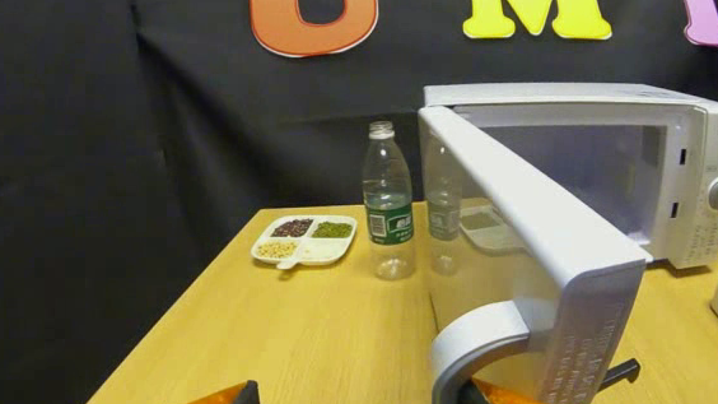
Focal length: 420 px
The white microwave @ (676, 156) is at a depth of 36.5 centimetres.
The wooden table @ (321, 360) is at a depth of 37.5 centimetres.
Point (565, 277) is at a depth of 9.7 centimetres.
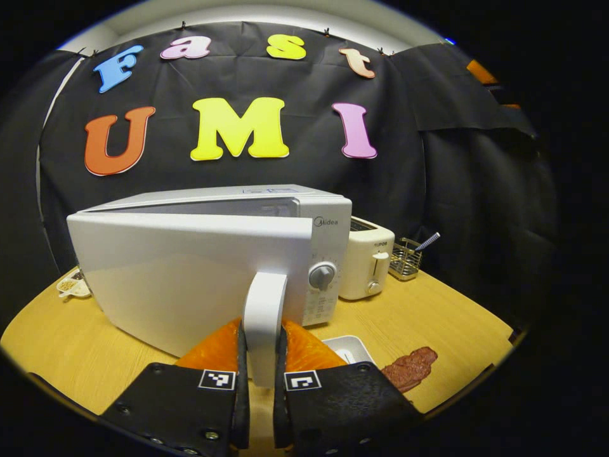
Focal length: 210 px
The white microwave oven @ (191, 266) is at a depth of 12.0 centimetres.
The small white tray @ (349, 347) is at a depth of 24.0 centimetres.
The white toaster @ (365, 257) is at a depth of 35.2 centimetres.
